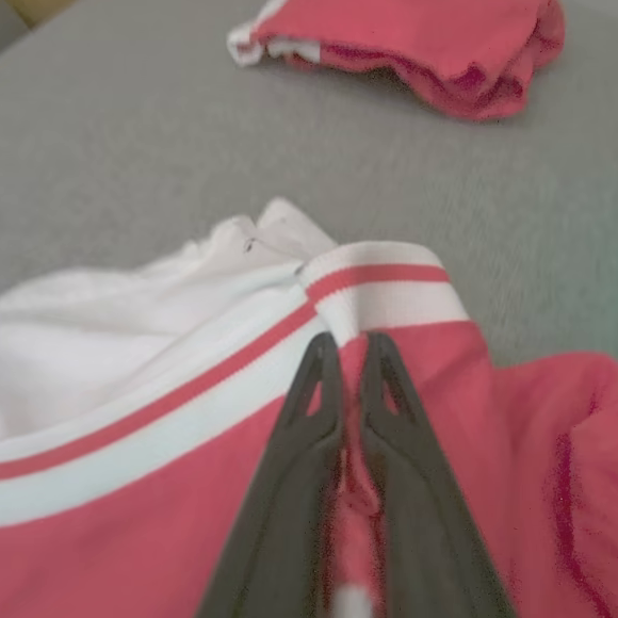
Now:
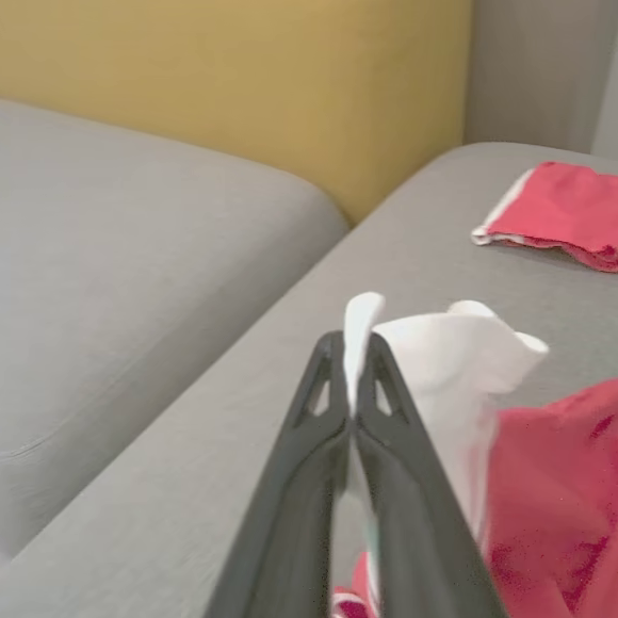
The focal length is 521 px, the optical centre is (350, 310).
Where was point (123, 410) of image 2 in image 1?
out of view
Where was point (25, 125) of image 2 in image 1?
out of view
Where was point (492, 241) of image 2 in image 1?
[266, 56]
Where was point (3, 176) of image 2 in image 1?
out of view
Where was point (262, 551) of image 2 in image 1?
on the gripper
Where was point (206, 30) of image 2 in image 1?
out of view
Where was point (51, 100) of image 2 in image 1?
out of view
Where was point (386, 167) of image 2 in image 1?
out of view
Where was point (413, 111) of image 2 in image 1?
out of view
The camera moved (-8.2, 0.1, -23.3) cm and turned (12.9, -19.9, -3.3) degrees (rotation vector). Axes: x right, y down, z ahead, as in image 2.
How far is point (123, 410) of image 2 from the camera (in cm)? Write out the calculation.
In image 1: out of view, so can't triangulate
Depth ~ 50.9 cm
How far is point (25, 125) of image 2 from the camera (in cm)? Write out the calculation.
In image 1: out of view, so can't triangulate
Depth ~ 97.7 cm
